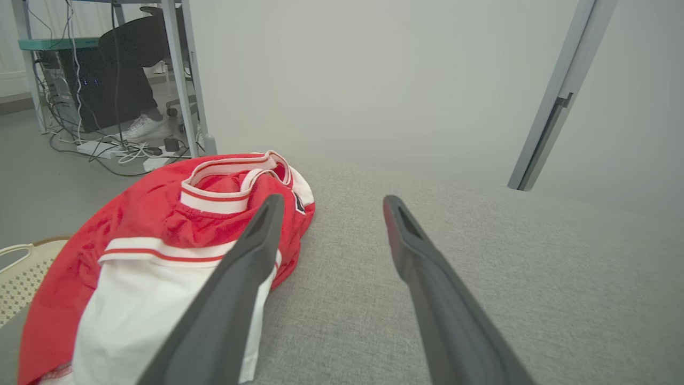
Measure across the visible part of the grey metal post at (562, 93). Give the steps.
True size ≈ 7.1 cm
Opposite edges: (547, 87), (575, 98)
Size in the image = sqrt((575 - 547)^2 + (98 - 87)^2) = 30 px
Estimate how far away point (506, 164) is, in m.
0.704
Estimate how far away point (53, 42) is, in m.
1.211
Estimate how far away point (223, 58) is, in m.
0.806
